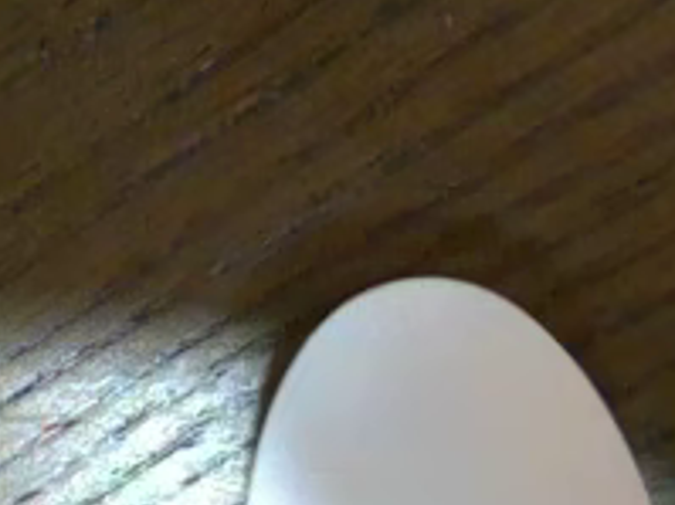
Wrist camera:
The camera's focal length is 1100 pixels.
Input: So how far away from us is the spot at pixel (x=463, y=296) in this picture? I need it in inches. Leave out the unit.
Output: 3.2
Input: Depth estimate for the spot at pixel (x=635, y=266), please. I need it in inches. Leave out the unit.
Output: 3.2
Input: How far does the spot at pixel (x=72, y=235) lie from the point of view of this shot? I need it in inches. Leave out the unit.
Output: 3.0
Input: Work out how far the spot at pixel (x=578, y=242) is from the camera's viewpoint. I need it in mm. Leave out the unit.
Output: 79
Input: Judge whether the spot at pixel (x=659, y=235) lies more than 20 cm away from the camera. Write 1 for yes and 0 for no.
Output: 0
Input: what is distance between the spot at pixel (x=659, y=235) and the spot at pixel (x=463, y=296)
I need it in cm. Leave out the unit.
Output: 1.4
